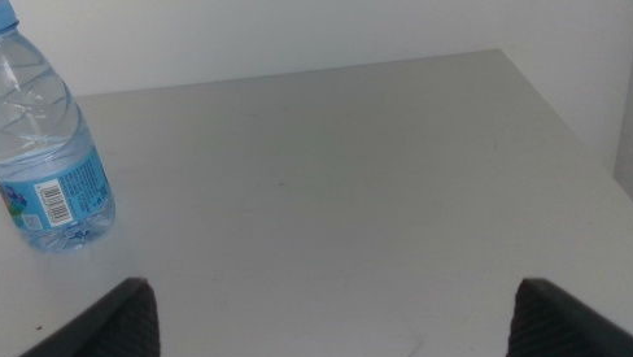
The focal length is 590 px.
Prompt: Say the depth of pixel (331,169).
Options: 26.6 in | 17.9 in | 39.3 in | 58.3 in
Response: 17.9 in

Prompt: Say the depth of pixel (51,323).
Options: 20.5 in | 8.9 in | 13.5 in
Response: 13.5 in

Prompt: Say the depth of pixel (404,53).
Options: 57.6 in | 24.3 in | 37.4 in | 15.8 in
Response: 24.3 in

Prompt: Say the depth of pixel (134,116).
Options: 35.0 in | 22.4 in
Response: 22.4 in

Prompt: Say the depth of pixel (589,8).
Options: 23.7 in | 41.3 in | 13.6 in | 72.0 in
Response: 23.7 in

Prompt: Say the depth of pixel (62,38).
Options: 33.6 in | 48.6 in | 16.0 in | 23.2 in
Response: 23.2 in

